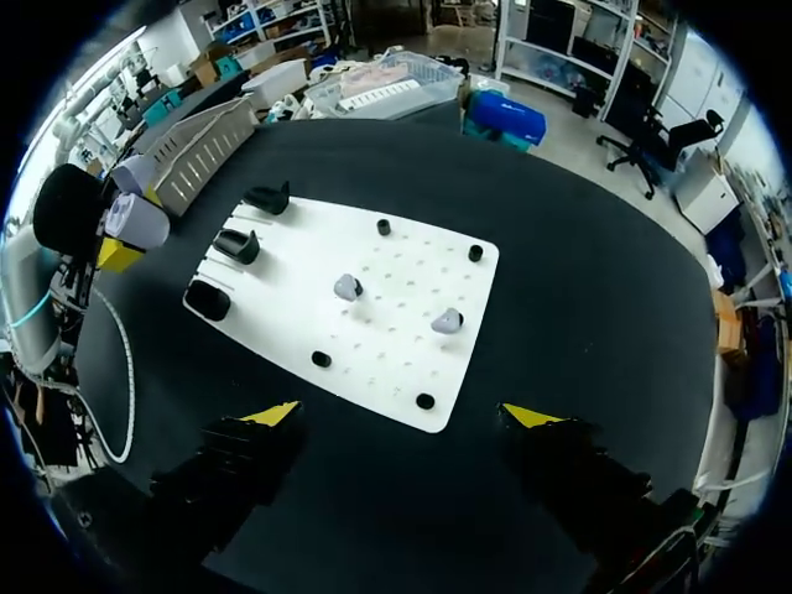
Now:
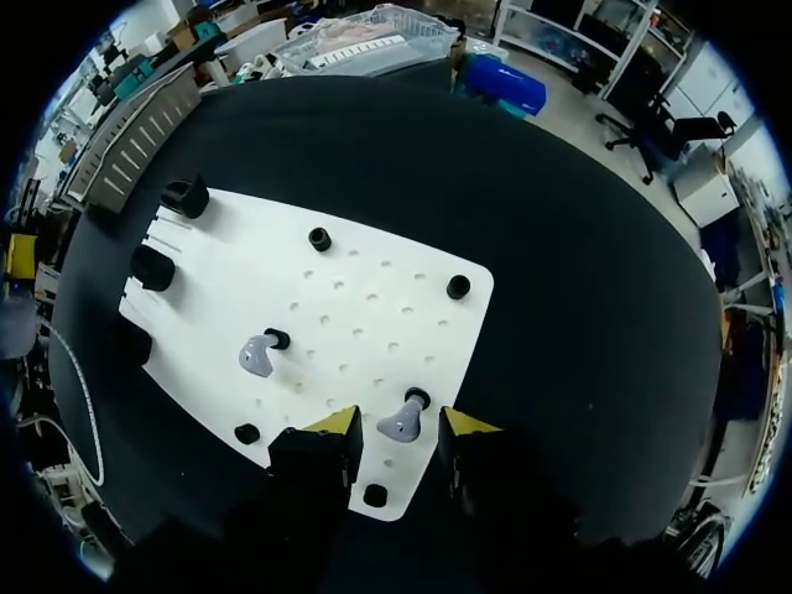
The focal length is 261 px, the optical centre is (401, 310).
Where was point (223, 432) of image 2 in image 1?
[294, 365]
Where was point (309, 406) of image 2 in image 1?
[376, 334]
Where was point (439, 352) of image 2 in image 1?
[467, 294]
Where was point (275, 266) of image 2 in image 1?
[349, 245]
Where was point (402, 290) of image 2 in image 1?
[440, 257]
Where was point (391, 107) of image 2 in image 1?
[420, 144]
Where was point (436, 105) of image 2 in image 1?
[452, 142]
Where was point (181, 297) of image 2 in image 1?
[264, 268]
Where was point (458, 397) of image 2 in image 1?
[482, 324]
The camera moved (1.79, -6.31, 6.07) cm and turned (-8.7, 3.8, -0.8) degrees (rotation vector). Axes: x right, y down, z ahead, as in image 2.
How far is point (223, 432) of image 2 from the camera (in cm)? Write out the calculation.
Match in image 1: (294, 365)
Lens distortion: too large to triangulate
Depth by eye ≈ 12.4 cm
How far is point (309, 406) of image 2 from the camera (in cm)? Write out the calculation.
Match in image 1: (376, 334)
Lens distortion: too large to triangulate
Depth by eye ≈ 12.8 cm
